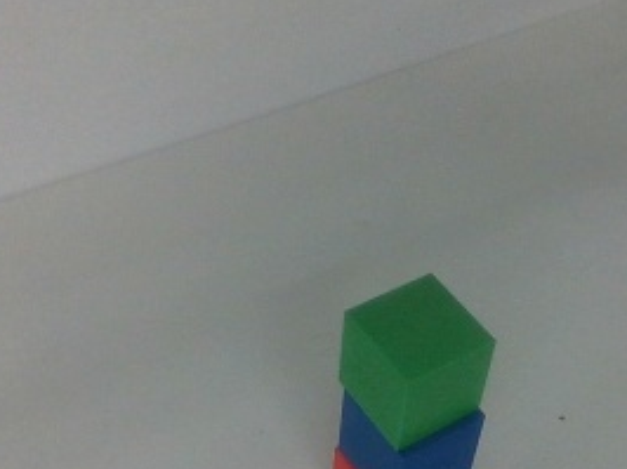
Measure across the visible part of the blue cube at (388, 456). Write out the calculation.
Actual span: about 6.4 cm
Edge pixels: (343, 451), (470, 467)
Span in the image = sqrt((470 - 343)^2 + (467 - 451)^2) = 128 px
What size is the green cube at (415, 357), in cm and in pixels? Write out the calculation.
Actual span: about 6.8 cm
Edge pixels: (381, 295), (451, 423)
Span in the image = sqrt((451 - 381)^2 + (423 - 295)^2) = 146 px
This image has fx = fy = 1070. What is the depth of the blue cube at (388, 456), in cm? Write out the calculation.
Distance from the camera = focal length * actual span / span in the image = 1070 * 6.4 / 128 = 53.5 cm
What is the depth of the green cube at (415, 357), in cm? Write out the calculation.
Distance from the camera = focal length * actual span / span in the image = 1070 * 6.8 / 146 = 49.8 cm
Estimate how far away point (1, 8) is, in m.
0.643
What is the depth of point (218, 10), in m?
0.733
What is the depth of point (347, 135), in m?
0.813
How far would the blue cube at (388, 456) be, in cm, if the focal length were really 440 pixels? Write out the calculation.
Distance from the camera = focal length * actual span / span in the image = 440 * 6.4 / 128 = 22.0 cm
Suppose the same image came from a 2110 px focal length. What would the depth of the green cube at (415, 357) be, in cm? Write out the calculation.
Distance from the camera = focal length * actual span / span in the image = 2110 * 6.8 / 146 = 98.3 cm
